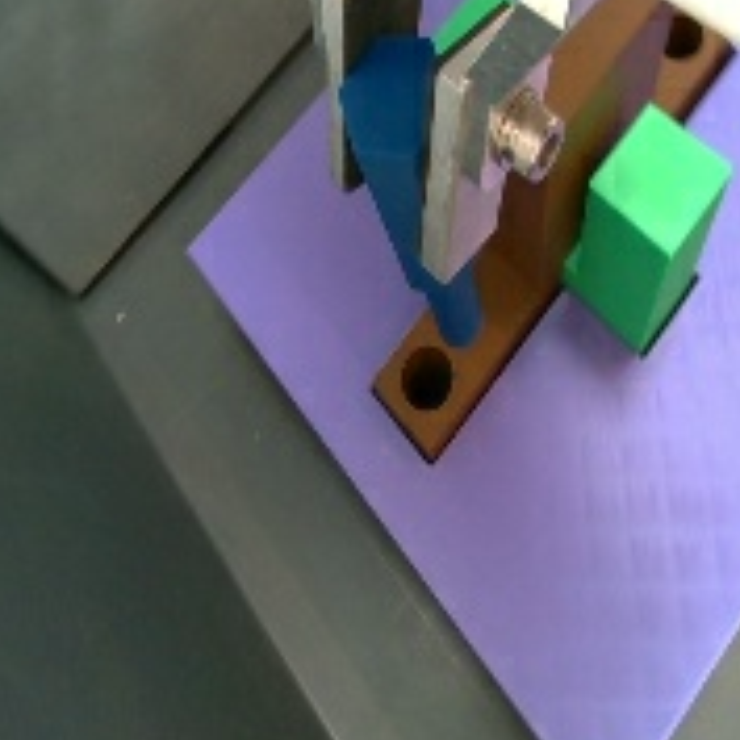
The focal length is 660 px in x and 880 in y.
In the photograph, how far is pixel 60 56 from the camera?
33.4cm

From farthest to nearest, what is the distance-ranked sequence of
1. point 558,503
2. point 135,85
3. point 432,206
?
point 135,85, point 558,503, point 432,206

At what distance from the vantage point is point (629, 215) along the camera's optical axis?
0.19m

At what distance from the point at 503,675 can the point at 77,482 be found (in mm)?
172

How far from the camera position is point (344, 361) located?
10.23 inches

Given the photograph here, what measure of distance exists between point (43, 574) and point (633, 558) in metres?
0.20

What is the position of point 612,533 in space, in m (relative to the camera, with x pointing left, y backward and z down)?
(-0.082, -0.222, 0.041)

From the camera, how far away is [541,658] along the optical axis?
0.708 ft

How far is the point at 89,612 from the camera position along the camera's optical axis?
0.22m

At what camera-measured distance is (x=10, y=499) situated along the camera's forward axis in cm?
22.7

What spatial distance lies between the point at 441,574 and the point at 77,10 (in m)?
0.28

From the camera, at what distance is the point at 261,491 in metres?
0.31

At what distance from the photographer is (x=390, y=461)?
24.5 cm

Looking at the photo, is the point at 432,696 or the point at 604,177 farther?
the point at 432,696

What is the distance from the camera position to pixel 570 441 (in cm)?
23.4

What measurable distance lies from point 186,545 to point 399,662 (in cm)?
10.0

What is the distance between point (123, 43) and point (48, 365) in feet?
0.45

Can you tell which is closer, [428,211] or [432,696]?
[428,211]

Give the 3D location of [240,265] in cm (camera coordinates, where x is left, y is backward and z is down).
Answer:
(5.6, -28.3, -3.4)

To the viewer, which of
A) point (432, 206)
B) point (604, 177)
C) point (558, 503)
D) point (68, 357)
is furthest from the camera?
point (68, 357)

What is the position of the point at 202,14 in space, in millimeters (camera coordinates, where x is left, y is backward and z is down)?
(93, -356, -149)

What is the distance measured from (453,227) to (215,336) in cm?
22.5

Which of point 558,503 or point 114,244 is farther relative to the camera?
point 114,244
